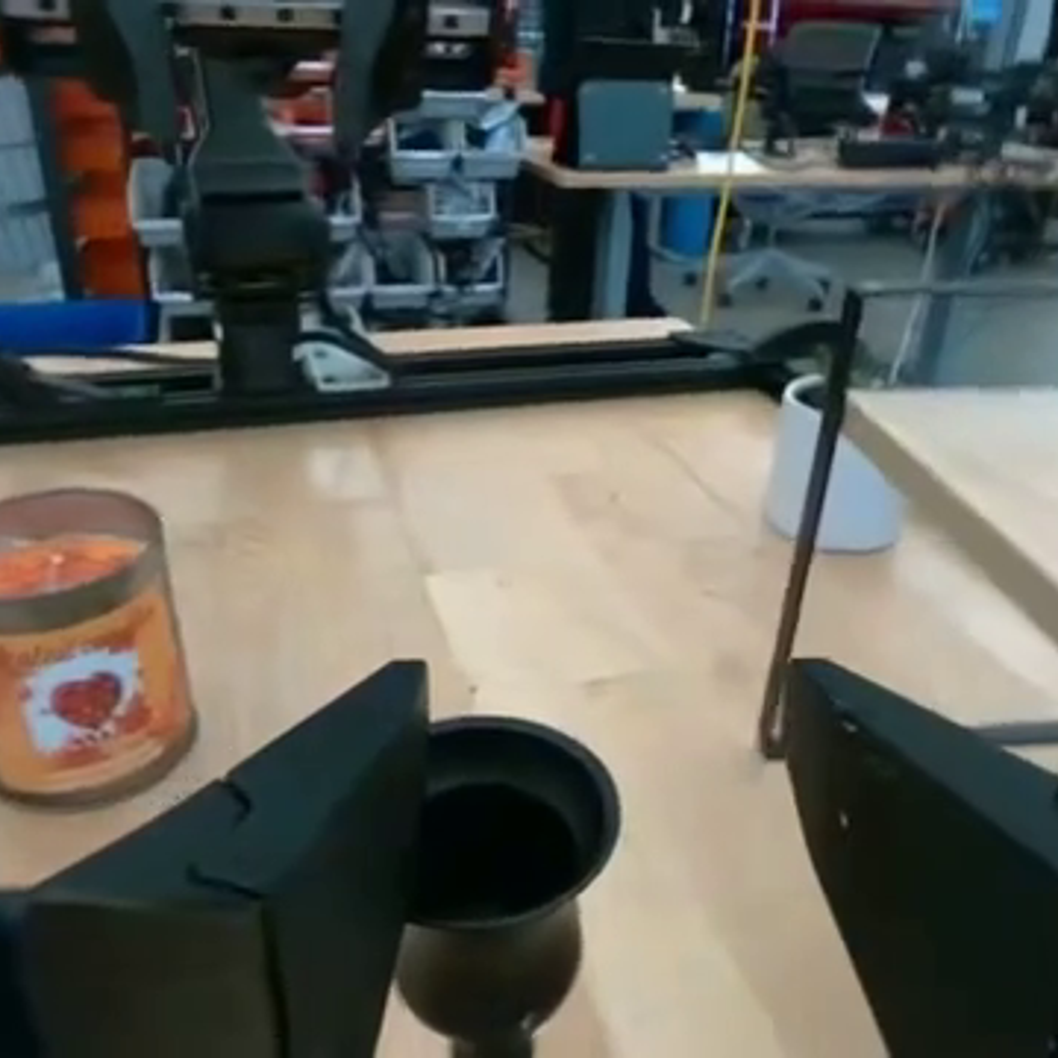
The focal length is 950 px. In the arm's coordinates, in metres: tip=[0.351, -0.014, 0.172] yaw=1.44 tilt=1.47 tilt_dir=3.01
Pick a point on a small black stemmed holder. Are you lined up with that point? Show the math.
Small black stemmed holder: at (518, 827)
Going straight down, the gripper lands at: (595, 822)
Gap right in the image ≈ -0.010 m
Gap up in the image ≈ 0.005 m
Image right, in the arm's axes = (cos(yaw), sin(yaw)) = (cos(1.44), sin(1.44)) = (0.130, 0.991)
Image up, in the arm's axes = (-sin(yaw), cos(yaw)) = (-0.991, 0.130)
Move = gap right × image right + gap up × image up = -0.010 × (0.130, 0.991) + 0.005 × (-0.991, 0.130) = (-0.006, -0.009) m
Target = tip + move = (0.351, -0.014) + (-0.006, -0.009) = (0.345, -0.023) m
Distance to move = √((-0.006)² + (-0.009)²) = 0.011 m
Lined up (within 0.02 m)? 0.011 < 0.02, so yes
